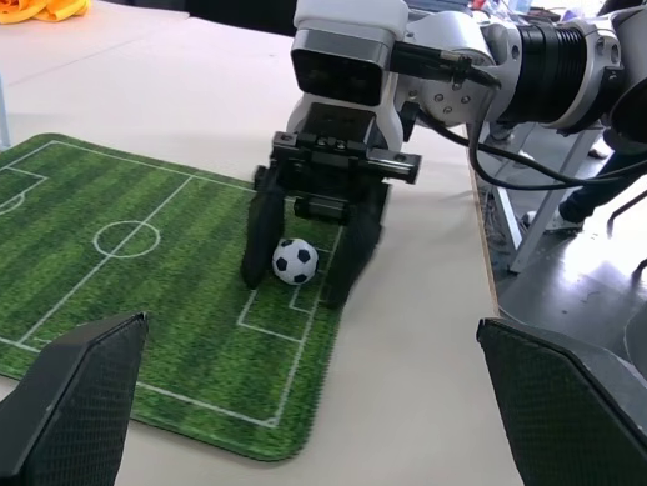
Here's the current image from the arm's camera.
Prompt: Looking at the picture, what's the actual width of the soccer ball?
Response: 22 millimeters

